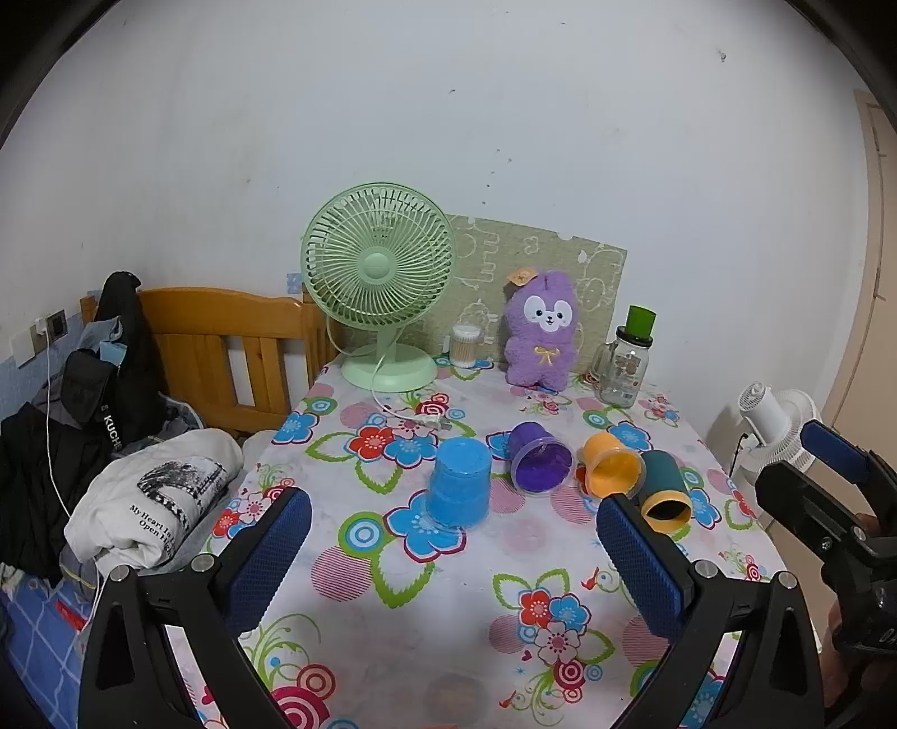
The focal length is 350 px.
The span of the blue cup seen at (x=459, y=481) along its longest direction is 9.0 cm.
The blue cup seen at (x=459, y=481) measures 5.7 cm across.
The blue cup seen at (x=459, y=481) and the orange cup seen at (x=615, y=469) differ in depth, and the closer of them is the blue cup.
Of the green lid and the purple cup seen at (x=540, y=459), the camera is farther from the green lid.
